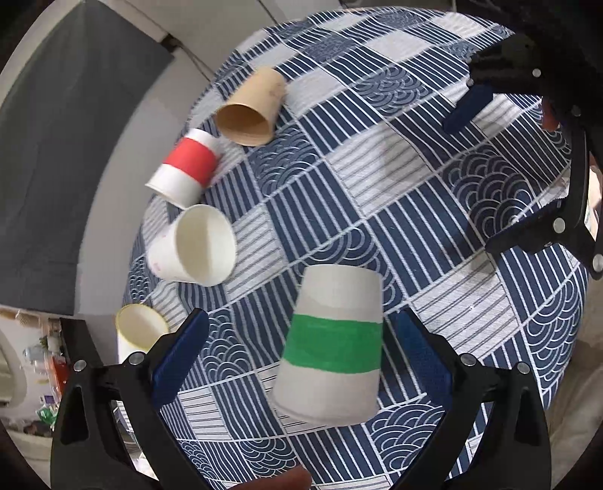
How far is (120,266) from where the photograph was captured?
762mm

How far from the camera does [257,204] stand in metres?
0.232

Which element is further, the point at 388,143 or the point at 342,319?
the point at 388,143

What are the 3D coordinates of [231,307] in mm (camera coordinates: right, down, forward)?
(-69, 62, 219)

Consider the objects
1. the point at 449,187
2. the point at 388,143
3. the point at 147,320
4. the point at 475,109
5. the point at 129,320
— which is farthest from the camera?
the point at 147,320

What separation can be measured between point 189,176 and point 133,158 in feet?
2.435

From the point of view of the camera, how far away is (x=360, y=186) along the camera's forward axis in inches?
7.51

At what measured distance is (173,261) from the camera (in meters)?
0.179

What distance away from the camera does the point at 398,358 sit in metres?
0.149

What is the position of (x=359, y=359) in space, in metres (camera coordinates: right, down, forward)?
(0.031, 0.061, 0.110)

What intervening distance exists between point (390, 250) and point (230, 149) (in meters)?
0.229

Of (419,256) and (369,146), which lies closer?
(419,256)

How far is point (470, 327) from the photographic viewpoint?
0.130m

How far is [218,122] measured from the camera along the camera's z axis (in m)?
0.222

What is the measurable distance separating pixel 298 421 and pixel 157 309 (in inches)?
9.34

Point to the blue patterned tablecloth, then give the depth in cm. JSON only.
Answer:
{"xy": [433, 211], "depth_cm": 16.1}

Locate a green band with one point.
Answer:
(333, 348)

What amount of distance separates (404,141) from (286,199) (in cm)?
12.5

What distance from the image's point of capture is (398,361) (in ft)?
0.485
